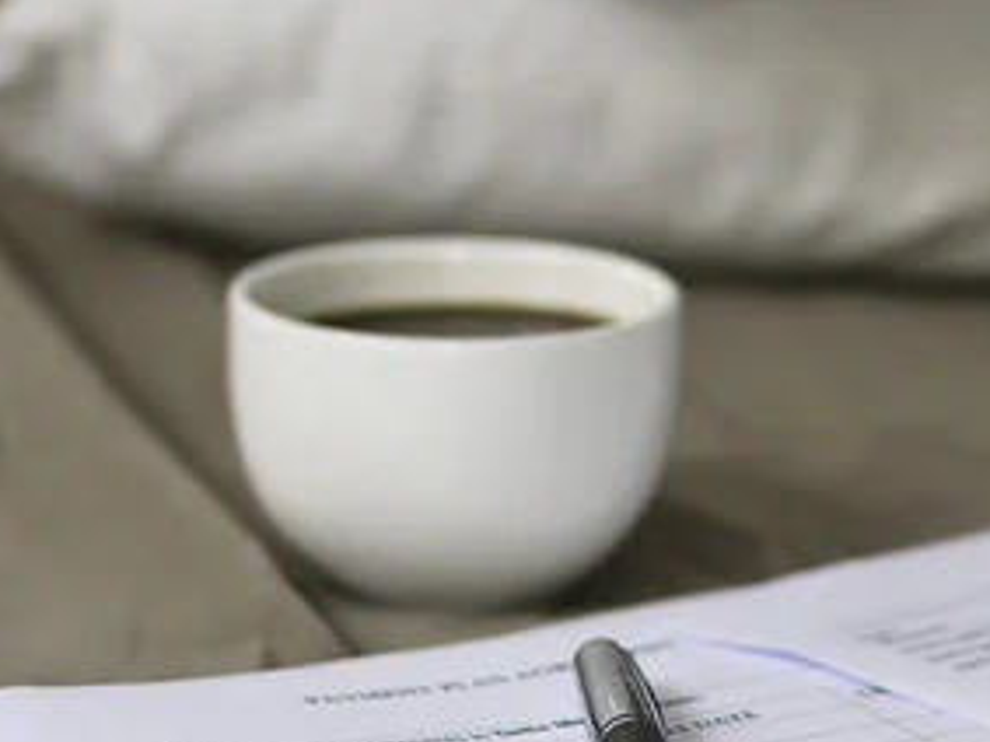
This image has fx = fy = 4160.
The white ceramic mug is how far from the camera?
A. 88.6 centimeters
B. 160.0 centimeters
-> A. 88.6 centimeters
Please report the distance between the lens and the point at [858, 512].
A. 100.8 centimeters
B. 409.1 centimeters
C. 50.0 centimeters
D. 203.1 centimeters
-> A. 100.8 centimeters
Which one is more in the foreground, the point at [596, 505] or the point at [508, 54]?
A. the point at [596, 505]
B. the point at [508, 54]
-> A. the point at [596, 505]
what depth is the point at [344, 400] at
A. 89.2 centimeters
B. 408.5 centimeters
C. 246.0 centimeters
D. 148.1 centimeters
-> A. 89.2 centimeters
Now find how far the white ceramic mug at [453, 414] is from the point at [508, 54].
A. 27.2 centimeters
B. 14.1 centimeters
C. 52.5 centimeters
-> A. 27.2 centimeters
